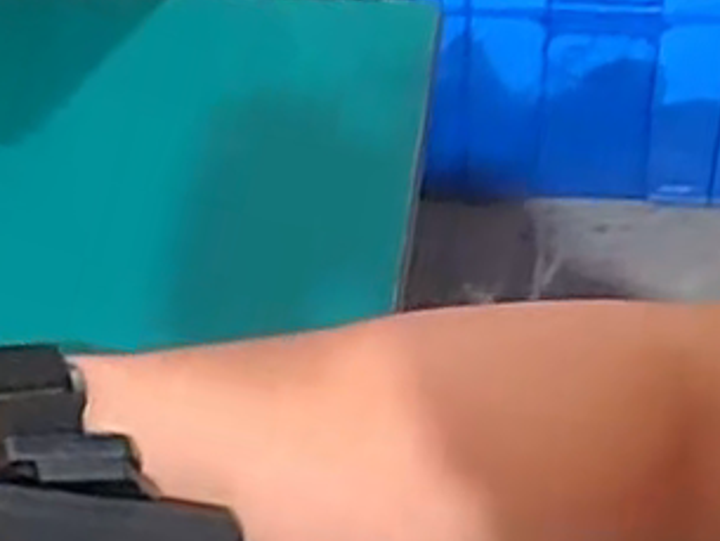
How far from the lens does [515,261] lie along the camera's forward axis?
1.51m

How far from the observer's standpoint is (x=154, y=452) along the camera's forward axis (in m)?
0.37

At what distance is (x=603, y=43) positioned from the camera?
1.40 metres

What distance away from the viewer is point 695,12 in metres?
1.33

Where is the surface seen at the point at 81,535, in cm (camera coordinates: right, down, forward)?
(-6.1, 5.8, 32.8)

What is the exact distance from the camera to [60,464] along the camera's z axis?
1.118 feet

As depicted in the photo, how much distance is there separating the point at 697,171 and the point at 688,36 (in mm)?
208

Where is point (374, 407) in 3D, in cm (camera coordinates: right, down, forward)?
(0.4, 3.6, 38.9)

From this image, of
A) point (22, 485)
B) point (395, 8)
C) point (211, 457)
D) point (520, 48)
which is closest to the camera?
point (22, 485)

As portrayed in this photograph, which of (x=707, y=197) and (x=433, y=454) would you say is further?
(x=707, y=197)

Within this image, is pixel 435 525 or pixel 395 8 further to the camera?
pixel 395 8

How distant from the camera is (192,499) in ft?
1.20

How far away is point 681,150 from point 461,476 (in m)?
1.19

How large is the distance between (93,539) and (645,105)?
3.967 ft

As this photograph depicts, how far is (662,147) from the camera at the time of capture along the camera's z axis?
1.50 m

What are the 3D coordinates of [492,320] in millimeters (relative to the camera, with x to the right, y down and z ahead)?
(37, 14, 404)

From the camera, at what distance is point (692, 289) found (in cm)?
147.4

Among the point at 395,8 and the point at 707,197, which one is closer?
the point at 395,8

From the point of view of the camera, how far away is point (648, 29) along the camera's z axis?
137.2cm

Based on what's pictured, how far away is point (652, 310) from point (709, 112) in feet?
3.61

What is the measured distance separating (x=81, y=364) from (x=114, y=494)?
4.5 cm

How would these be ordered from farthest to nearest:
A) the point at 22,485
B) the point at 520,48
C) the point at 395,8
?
1. the point at 520,48
2. the point at 395,8
3. the point at 22,485

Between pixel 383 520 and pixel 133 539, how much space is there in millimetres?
71
